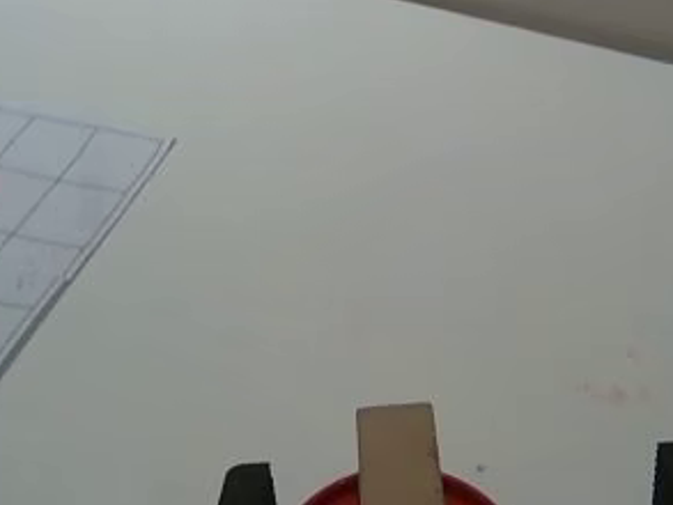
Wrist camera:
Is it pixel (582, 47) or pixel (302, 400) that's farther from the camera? Of pixel (582, 47) and pixel (302, 400), the more distant from the viewpoint is pixel (582, 47).
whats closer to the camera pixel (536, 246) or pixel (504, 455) For pixel (536, 246) versus pixel (504, 455), closer to the camera is pixel (504, 455).
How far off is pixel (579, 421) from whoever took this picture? Pixel (579, 421) sits 10.1in from the camera.
